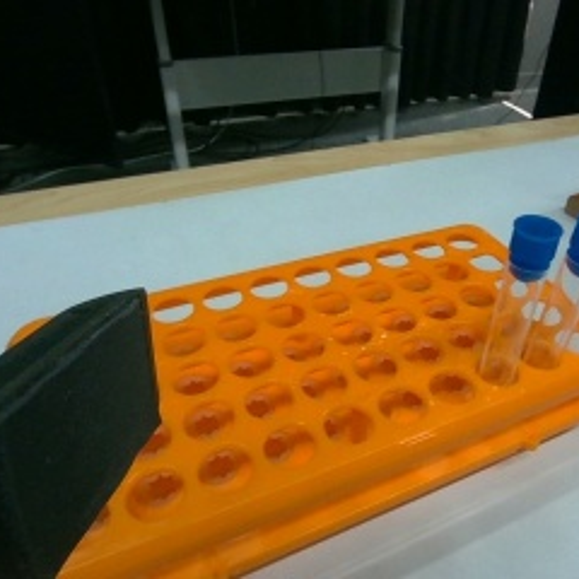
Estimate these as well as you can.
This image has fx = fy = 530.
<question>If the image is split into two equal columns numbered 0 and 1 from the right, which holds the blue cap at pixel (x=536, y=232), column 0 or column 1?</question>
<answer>column 0</answer>
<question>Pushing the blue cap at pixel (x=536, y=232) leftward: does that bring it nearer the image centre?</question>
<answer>yes</answer>
